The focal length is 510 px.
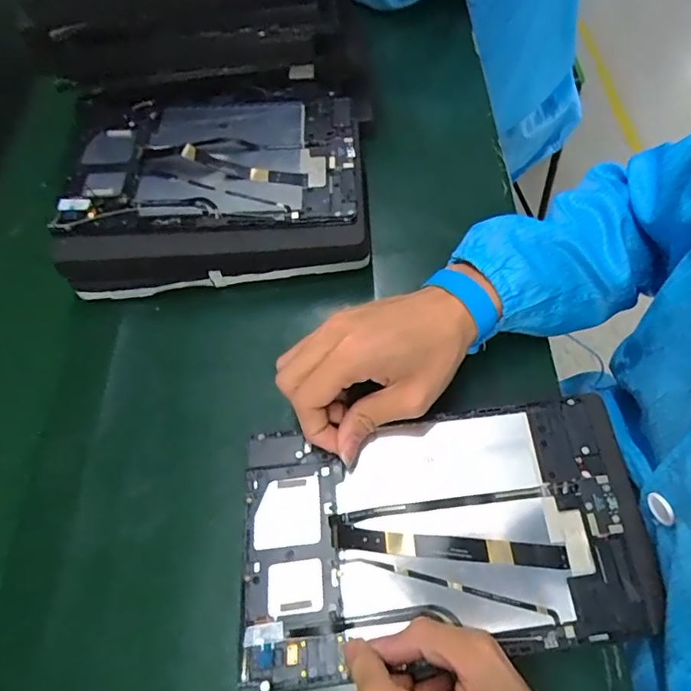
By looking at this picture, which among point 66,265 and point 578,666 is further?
point 66,265

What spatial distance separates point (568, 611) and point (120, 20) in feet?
1.790

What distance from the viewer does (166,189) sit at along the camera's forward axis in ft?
1.446

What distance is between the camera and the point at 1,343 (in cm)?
46.5

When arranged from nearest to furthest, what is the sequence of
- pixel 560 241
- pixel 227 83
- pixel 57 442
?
pixel 560 241
pixel 57 442
pixel 227 83

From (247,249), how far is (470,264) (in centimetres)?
17.6

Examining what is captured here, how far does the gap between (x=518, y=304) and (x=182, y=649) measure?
0.317 meters

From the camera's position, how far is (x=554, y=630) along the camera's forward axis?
0.288 meters

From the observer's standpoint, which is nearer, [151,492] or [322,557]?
[322,557]

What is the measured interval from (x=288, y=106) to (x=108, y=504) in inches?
14.68

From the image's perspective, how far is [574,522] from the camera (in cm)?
31.3

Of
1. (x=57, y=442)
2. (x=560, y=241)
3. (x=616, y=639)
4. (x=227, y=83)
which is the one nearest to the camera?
(x=616, y=639)

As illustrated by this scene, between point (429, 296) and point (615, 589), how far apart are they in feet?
0.718

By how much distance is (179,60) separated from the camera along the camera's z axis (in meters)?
0.463

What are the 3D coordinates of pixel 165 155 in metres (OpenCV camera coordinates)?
(-0.149, -0.162, 0.449)

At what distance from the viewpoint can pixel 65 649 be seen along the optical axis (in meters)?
0.352

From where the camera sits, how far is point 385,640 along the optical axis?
284 millimetres

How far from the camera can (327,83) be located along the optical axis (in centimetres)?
49.6

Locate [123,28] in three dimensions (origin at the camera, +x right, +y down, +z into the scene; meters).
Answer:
(-0.180, -0.261, 0.438)

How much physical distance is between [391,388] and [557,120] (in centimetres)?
85.3

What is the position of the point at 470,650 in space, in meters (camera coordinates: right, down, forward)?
(0.070, 0.167, 0.274)

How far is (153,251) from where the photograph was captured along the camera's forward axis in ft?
1.372

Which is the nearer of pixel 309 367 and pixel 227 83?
pixel 309 367
